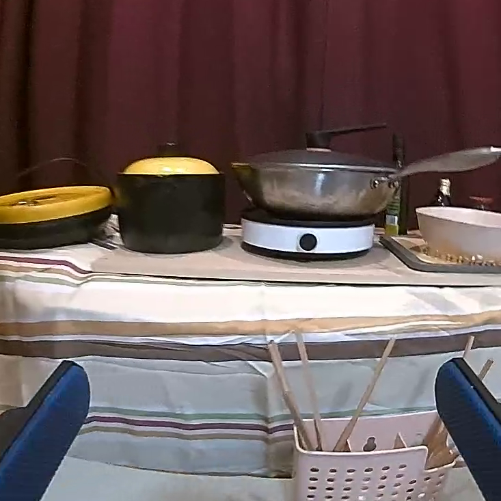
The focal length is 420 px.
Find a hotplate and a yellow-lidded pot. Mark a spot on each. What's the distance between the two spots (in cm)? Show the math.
Hotplate: at (337, 239), depth ≈ 68.9 cm
Yellow-lidded pot: at (171, 206), depth ≈ 73.0 cm
Offset across the image ≈ 29.1 cm
Depth offset = 73.0 − 68.9 = 4.1 cm
Total distance = √(offset across the image² + depth offset²) = √(29.1² + 4.1²) = 29.4 cm
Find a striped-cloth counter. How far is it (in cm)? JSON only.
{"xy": [264, 312], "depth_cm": 60.0}
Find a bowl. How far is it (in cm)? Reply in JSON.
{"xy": [476, 233], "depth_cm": 63.0}
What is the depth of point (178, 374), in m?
0.602
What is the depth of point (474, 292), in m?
0.616
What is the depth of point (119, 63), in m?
0.984
